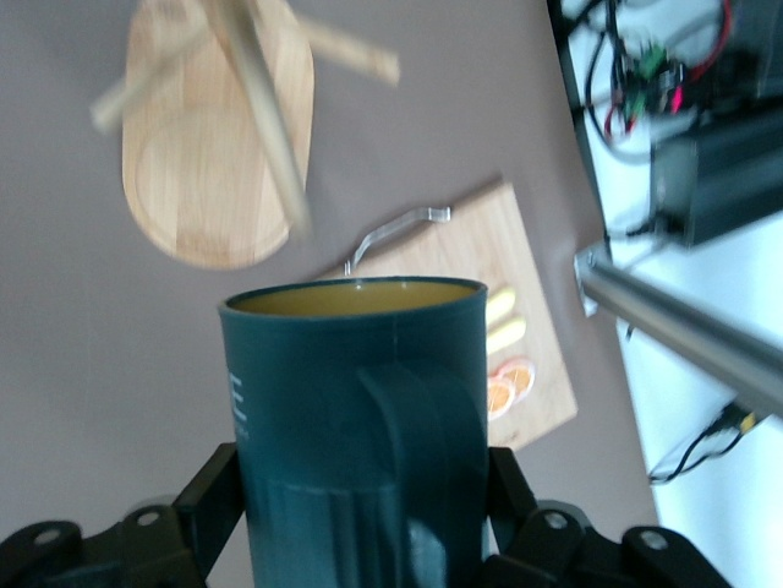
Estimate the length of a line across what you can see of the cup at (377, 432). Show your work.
Actual span ≈ 6.3 cm
Edge pixels: (237, 435), (486, 431)
Span in pixels = √((486 − 237)² + (435 − 431)²) = 249 px
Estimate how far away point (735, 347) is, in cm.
36.7
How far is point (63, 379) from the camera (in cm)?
41.2
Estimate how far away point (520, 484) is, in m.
0.128
